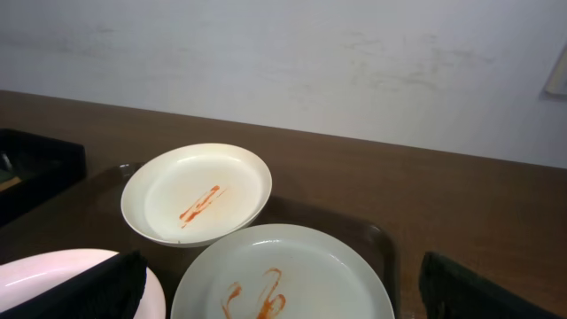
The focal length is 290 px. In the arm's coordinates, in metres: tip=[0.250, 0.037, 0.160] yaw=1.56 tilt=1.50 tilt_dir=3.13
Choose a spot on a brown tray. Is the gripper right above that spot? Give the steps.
Brown tray: at (77, 221)
Going straight down, the gripper lands: below the image
Gap right in the image ≈ -0.240 m
Gap up in the image ≈ 0.199 m
Image right, in the arm's axes = (cos(yaw), sin(yaw)) = (cos(1.56), sin(1.56)) = (0.011, 1.000)
Image up, in the arm's axes = (-sin(yaw), cos(yaw)) = (-1.000, 0.011)
Move = gap right * image right + gap up * image up = -0.240 * (0.011, 1.000) + 0.199 * (-1.000, 0.011) = (-0.202, -0.238) m
Target = tip + move = (0.250, 0.037) + (-0.202, -0.238) = (0.048, -0.201) m
Length of the move = sqrt((-0.202)^2 + (-0.238)^2) = 0.312 m
Lined up (within 0.02 m)? 0.312 >= 0.02, so no
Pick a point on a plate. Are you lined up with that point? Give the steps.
Plate: at (278, 271)
Going straight down, the gripper lands: below the image
Gap right in the image ≈ 0.007 m
Gap up in the image ≈ 0.136 m
Image right, in the arm's axes = (cos(yaw), sin(yaw)) = (cos(1.56), sin(1.56)) = (0.011, 1.000)
Image up, in the arm's axes = (-sin(yaw), cos(yaw)) = (-1.000, 0.011)
Move = gap right * image right + gap up * image up = 0.007 * (0.011, 1.000) + 0.136 * (-1.000, 0.011) = (-0.136, 0.008) m
Target = tip + move = (0.250, 0.037) + (-0.136, 0.008) = (0.114, 0.045) m
Length of the move = sqrt((-0.136)^2 + 0.008^2) = 0.136 m
Lined up (within 0.02 m)? 0.136 >= 0.02, so no
